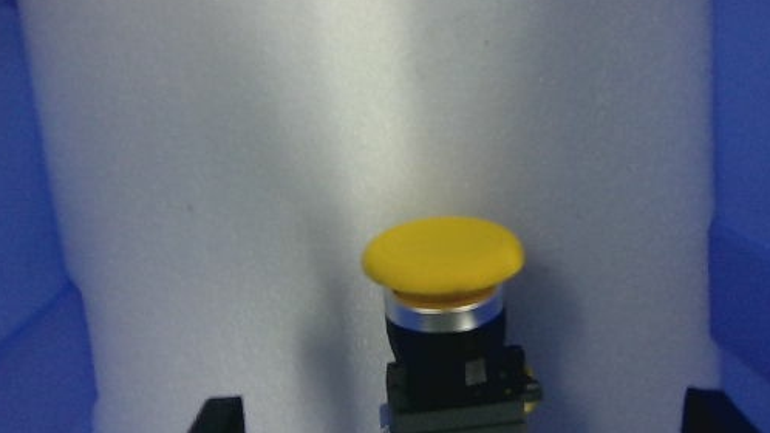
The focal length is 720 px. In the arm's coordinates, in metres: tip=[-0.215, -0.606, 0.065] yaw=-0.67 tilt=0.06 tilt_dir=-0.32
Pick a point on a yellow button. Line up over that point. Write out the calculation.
Yellow button: at (439, 259)
Spot straight below the gripper: (455, 397)
Error right in the image ≈ -0.003 m
Error up in the image ≈ 0.031 m
Image right, in the arm's axes = (cos(yaw), sin(yaw)) = (cos(-0.67), sin(-0.67)) = (0.784, -0.621)
Image up, in the arm's axes = (-sin(yaw), cos(yaw)) = (0.621, 0.784)
Move = error right · image right + error up · image up = -0.003 · (0.784, -0.621) + 0.031 · (0.621, 0.784) = (0.017, 0.026) m
Target = tip + move = (-0.215, -0.606) + (0.017, 0.026) = (-0.198, -0.580) m
Distance to move = √(0.017² + 0.026²) = 0.031 m
Lined up to begin with (within 0.02 m)? 0.031 ≥ 0.02, so no
